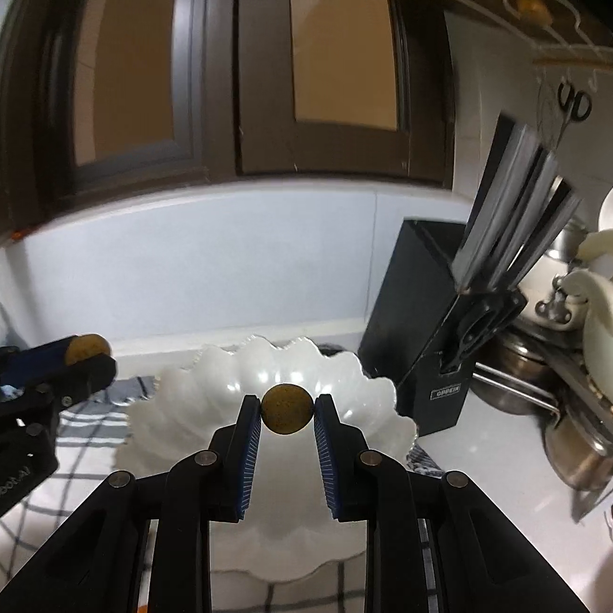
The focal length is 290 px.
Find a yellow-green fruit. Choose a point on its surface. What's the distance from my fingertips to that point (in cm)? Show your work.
Where the fingertips would meet: pixel (289, 404), depth ~ 12.9 cm
Yellow-green fruit: pixel (286, 403), depth ~ 11.8 cm
Ahead = object depth - fingertip depth = 11.8 - 12.9 = -1.1 cm
Right of the fingertips ~ -0.1 cm
Down from the fingertips ~ -0.4 cm
Distance = sqrt(ahead**2 + right**2 + down**2) = sqrt((-1.1)**2 + (-0.1)**2 + (-0.4)**2) = 1.2 cm
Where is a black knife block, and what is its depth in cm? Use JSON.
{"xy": [412, 328], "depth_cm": 26.2}
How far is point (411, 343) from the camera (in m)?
0.266
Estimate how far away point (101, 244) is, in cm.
31.4
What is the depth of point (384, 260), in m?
0.395
